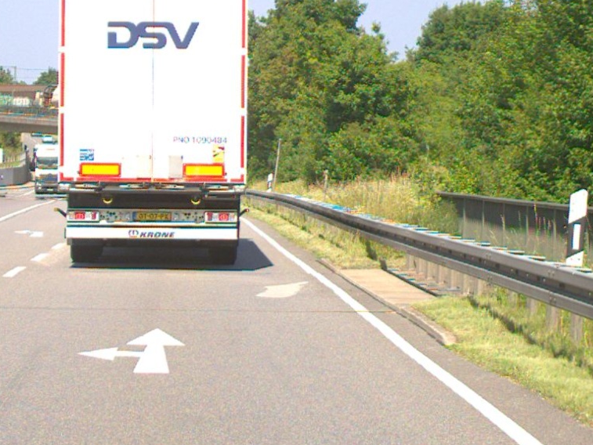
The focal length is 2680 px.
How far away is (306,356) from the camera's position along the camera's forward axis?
20.6 meters

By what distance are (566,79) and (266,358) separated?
35750mm

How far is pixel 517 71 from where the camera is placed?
56.5 m

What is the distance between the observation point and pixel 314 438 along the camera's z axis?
47.7 ft

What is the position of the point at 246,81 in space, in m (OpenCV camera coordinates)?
(-0.66, -1.87, 35.61)

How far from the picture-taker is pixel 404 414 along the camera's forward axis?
15.9 metres

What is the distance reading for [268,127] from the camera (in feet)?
117

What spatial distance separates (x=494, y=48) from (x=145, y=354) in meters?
49.4

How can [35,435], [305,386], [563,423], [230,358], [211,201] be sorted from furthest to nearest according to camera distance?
[211,201] → [230,358] → [305,386] → [563,423] → [35,435]

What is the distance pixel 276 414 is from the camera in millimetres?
15674

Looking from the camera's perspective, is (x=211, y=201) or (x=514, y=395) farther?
(x=211, y=201)

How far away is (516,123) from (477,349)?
36.2m

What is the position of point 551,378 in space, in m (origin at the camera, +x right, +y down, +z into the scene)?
(1.74, 1.05, 18.35)

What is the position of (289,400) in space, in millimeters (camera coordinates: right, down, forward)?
(-45, 1098, 16671)

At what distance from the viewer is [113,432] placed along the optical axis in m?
14.5

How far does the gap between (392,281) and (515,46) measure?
2534 cm

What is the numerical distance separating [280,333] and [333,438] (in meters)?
8.67

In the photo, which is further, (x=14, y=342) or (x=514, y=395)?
(x=14, y=342)

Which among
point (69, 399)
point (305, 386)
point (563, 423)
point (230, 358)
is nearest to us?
point (563, 423)

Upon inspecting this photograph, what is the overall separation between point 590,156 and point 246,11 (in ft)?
39.6

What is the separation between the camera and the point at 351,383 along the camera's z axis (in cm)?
1810

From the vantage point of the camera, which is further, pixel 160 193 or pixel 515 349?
pixel 160 193

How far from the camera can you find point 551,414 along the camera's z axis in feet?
52.4
